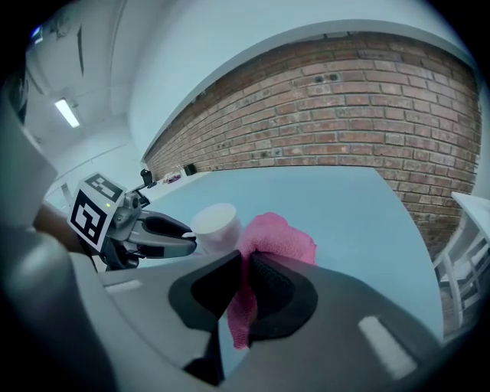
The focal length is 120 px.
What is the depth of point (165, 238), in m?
0.14
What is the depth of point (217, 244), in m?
0.16
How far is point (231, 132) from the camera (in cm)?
75.7
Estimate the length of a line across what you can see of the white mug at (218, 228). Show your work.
Actual size: about 6.8 cm
Opposite edges: (196, 236), (239, 222)
Apparent size = sqrt((239 - 196)^2 + (236 - 222)^2) = 45 px
